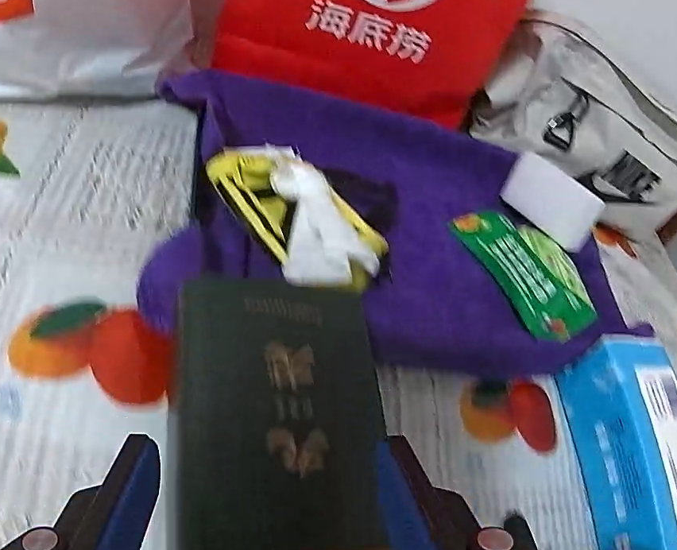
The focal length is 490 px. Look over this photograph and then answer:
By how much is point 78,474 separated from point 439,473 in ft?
0.591

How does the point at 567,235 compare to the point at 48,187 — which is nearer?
the point at 48,187

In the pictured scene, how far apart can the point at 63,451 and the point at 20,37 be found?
0.251 m

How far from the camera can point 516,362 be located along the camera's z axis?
0.937 ft

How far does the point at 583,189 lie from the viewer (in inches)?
14.13

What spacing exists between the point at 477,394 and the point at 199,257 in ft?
0.595

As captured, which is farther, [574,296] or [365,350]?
[574,296]

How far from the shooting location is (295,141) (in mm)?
358

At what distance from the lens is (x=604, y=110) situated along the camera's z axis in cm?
41.1

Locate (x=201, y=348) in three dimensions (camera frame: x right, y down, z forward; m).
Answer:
(-0.048, 0.026, 0.167)

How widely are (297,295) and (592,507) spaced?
24.4cm

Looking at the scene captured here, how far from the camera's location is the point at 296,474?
0.150m

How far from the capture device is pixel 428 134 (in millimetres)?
399

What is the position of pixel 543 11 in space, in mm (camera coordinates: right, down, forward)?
(199, -248, 383)

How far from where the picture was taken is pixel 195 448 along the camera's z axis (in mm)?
145

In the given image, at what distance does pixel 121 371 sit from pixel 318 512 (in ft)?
0.389

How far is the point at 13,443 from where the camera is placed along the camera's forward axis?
0.545 feet

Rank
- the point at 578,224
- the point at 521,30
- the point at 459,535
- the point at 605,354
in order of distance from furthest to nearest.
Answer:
the point at 521,30 > the point at 578,224 > the point at 605,354 > the point at 459,535

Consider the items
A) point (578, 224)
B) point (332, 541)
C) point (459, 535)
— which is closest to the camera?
point (459, 535)

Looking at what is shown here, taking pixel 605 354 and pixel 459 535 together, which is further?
pixel 605 354

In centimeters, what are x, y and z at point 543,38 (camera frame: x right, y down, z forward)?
(19.5, -21.9, 38.6)

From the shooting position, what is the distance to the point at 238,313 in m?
0.180

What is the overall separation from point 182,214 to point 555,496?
29.0cm
